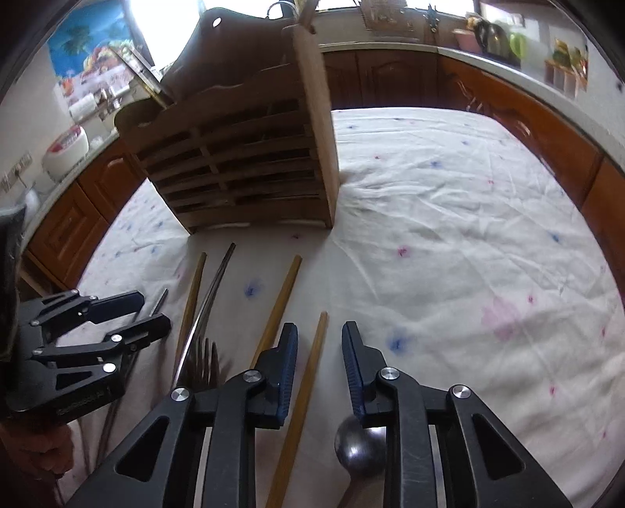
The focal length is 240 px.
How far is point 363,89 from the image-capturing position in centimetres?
85.3

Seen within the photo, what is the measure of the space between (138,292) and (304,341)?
0.145 metres

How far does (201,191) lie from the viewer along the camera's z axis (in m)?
0.162

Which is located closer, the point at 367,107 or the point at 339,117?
the point at 339,117

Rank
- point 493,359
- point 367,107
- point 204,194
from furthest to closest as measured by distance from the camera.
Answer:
point 367,107, point 204,194, point 493,359

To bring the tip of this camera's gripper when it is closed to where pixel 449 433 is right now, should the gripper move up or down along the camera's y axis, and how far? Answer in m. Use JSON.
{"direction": "down", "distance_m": 0.018}

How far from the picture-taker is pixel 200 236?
19.7 centimetres

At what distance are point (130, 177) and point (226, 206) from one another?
1152 mm

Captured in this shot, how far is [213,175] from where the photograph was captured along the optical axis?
148mm

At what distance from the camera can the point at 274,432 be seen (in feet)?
0.328

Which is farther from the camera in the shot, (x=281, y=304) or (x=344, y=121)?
(x=344, y=121)

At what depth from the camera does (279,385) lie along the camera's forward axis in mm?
76

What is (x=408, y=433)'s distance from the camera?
0.051 m

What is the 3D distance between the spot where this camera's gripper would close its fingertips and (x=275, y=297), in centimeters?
3.7

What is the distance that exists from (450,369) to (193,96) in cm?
20.5

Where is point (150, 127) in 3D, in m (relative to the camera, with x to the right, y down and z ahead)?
(-0.113, -0.095, 0.113)

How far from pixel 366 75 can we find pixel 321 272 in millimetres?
1078

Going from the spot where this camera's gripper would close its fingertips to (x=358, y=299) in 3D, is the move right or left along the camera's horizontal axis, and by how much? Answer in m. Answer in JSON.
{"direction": "right", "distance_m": 0.022}

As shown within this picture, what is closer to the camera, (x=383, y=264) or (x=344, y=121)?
(x=383, y=264)

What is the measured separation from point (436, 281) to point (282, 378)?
104mm

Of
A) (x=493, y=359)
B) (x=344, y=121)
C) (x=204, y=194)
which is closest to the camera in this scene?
(x=493, y=359)

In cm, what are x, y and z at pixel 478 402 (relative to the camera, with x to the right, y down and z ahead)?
(5.4, 4.5, 5.8)

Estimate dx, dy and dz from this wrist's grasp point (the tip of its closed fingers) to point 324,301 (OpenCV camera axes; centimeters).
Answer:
(0.3, -1.7, 1.0)

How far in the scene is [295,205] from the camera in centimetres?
16.4

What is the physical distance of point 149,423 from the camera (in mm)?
48

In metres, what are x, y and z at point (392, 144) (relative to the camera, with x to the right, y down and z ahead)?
(0.083, -0.135, 0.231)

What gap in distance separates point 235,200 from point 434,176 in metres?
0.172
